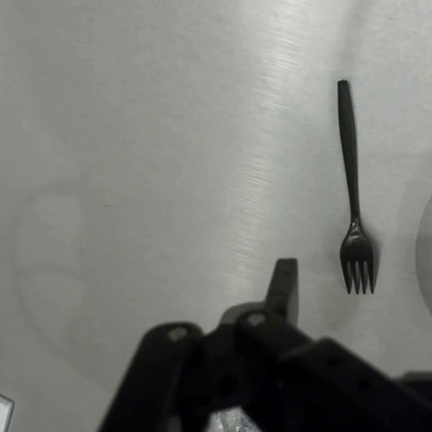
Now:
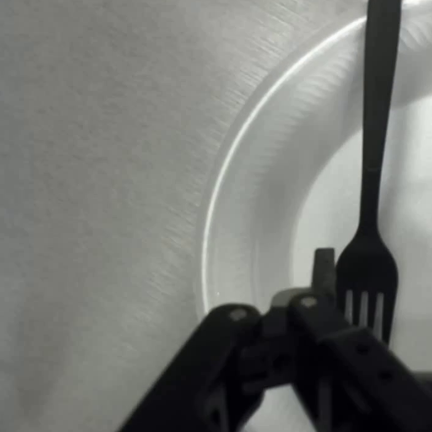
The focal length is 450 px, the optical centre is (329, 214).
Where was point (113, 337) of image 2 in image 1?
[379, 324]
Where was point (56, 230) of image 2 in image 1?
[335, 275]
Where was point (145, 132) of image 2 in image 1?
[381, 214]
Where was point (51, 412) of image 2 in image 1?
hidden
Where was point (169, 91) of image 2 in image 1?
[391, 190]
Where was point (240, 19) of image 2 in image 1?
[428, 144]
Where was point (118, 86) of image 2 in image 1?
[361, 193]
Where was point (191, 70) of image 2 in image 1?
[403, 176]
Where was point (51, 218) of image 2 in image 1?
[332, 269]
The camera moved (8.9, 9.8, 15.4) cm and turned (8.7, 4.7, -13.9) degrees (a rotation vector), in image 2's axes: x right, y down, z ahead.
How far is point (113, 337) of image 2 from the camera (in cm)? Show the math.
Match in image 1: (379, 324)
Lens distortion: small
Corrected for the turn = (379, 324) rotated by (-8.7, -4.7, 13.9) degrees = (306, 404)
Parallax in x = 306 - 113 = 193 px
Pixels from centre = 306 - 329 = -23 px
Depth = (focal length · move right - pixels from centre · move ahead) / parallax = (450 · 8.9 - (-23) · 15.4) / 193 = (4005 - (-354.2)) / 193 = 4359.2 / 193 = 22.6 cm
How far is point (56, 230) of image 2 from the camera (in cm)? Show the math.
Match in image 1: (335, 275)
Lens distortion: small
Corrected for the turn = (335, 275) rotated by (-8.7, -4.7, 13.9) degrees = (274, 341)
Parallax in x = 274 - 56 = 218 px
Pixels from centre = 274 - 329 = -55 px
Depth = (focal length · move right - pixels from centre · move ahead) / parallax = (450 · 8.9 - (-55) · 15.4) / 218 = (4005 - (-847)) / 218 = 4852 / 218 = 22.3 cm
